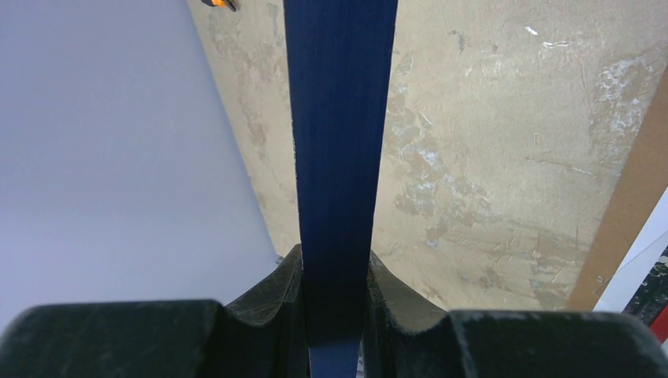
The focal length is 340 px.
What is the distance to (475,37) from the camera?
0.253 meters

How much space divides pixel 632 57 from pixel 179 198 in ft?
2.501

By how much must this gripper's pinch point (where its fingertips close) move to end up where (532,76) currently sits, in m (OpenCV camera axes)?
(0.133, -0.106, 0.082)

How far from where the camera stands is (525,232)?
0.917ft

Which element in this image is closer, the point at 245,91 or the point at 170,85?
the point at 245,91

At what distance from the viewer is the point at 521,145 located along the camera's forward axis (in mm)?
255

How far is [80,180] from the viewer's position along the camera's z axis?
64.6 cm

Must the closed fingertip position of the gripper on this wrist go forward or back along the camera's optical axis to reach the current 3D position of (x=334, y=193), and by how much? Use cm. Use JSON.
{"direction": "back", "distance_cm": 6.3}

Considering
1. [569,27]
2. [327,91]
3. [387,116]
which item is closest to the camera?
[327,91]

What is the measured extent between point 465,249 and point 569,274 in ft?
0.309

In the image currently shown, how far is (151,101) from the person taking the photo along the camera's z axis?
704 mm

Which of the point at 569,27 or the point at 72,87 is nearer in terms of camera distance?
the point at 569,27

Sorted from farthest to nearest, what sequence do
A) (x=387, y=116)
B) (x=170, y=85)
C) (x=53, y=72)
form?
(x=170, y=85) > (x=53, y=72) > (x=387, y=116)

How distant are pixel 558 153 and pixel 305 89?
23.0 centimetres

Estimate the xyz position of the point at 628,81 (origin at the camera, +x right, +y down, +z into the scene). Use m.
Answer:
(0.163, -0.064, 0.191)

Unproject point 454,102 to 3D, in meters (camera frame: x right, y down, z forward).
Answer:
(0.096, -0.077, 0.289)

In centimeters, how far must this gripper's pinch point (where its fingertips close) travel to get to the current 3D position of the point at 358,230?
6.0

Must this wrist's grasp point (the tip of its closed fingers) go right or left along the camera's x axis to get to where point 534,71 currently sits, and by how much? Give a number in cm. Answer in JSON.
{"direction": "right", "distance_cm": 13.3}

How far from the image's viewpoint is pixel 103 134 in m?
0.662

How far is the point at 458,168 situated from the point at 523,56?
0.357 ft

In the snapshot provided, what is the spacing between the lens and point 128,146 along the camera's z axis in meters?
0.685

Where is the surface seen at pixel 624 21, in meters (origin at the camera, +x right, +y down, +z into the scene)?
(0.154, -0.093, 0.184)

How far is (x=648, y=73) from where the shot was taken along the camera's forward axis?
184mm

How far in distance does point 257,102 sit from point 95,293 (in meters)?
0.494

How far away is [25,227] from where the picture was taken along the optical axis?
60.6 centimetres

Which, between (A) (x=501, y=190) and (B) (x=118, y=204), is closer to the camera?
(A) (x=501, y=190)

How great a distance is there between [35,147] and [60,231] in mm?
157
